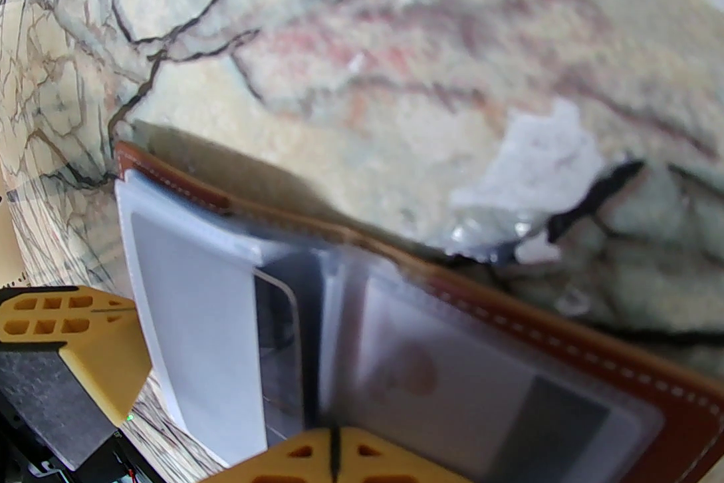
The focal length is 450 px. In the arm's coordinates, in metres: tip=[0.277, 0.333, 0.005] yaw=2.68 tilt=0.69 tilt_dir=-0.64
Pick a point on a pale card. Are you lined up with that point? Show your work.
Pale card: pixel (433, 378)
Going straight down, the gripper lands at: (348, 410)
Offset right in the picture ≈ 0.019 m
Offset up in the picture ≈ 0.024 m
Picture right, in the arm's axes = (cos(yaw), sin(yaw)) = (cos(2.68), sin(2.68)) = (-0.895, 0.445)
Picture up, in the arm's axes = (-sin(yaw), cos(yaw)) = (-0.445, -0.895)
Move = offset right × picture right + offset up × picture up = 0.019 × (-0.895, 0.445) + 0.024 × (-0.445, -0.895) = (-0.028, -0.013) m
Target = tip + move = (0.277, 0.333) + (-0.028, -0.013) = (0.249, 0.320) m
Distance to move = √((-0.028)² + (-0.013)²) = 0.031 m
Lined up (within 0.02 m)? 0.031 ≥ 0.02, so no
